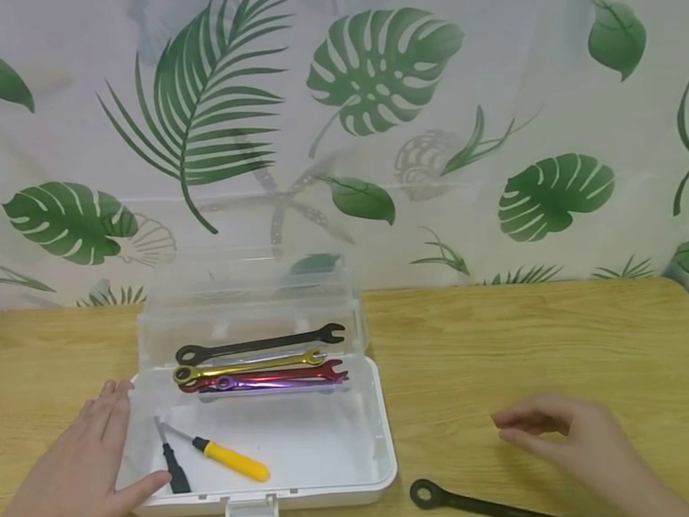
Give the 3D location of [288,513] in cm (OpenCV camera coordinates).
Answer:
(-5.6, 28.0, 46.9)

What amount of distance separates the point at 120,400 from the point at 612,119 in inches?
24.14

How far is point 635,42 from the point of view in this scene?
46.6cm

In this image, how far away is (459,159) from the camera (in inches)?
21.27

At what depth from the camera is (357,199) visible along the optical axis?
22.48 inches

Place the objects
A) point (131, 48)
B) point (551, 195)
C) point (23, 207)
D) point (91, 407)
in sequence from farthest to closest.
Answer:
point (551, 195)
point (23, 207)
point (91, 407)
point (131, 48)

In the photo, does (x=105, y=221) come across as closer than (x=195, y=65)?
No

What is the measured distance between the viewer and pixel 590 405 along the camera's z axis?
0.420m

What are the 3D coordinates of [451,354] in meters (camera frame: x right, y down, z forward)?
(0.135, 0.134, 0.612)

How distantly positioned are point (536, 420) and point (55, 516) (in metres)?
0.428

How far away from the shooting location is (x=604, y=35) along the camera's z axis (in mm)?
461

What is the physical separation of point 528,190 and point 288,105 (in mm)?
310

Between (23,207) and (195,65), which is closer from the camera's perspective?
(195,65)

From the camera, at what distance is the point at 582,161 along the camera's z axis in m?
0.568

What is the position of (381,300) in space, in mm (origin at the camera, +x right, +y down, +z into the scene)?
(51, 66, 683)

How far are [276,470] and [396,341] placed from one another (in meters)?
0.231

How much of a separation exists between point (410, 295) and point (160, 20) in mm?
481

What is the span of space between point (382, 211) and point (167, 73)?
29.5cm

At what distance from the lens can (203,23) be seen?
1.338 feet

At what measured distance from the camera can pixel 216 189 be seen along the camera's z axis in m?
0.545

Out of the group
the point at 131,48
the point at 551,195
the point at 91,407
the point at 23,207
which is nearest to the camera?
the point at 131,48

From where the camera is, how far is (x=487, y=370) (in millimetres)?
590

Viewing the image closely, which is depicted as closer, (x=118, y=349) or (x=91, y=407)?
(x=91, y=407)
